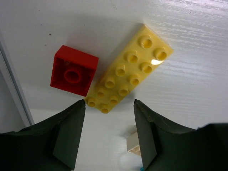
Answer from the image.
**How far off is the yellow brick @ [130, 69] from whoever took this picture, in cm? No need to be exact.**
~12 centimeters

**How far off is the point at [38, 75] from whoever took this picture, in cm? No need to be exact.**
~14 centimeters

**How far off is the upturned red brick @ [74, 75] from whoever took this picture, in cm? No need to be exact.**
~12 centimeters

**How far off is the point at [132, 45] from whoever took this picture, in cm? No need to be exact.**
~11 centimeters

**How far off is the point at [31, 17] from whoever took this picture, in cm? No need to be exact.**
~10 centimeters

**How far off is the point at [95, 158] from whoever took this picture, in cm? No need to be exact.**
~24 centimeters

